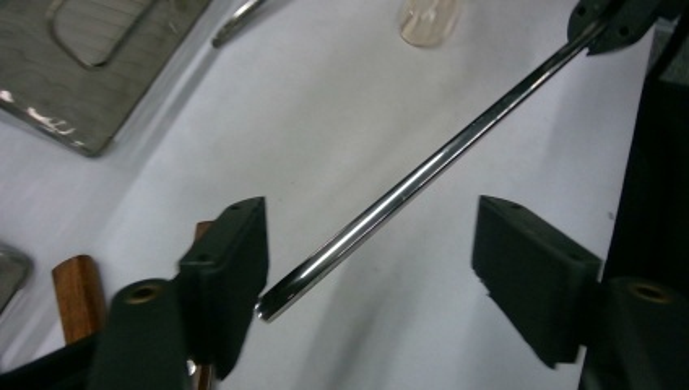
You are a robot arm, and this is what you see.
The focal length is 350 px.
depth reading for pixel (54, 265) = 0.17m
distance between pixel (225, 91) and pixel (603, 156) = 0.19m
pixel (603, 156) depth = 0.16m
farther object (pixel (498, 179) | pixel (225, 91)) = Pixel (225, 91)
depth separation pixel (320, 223) to pixel (317, 72) = 0.03m
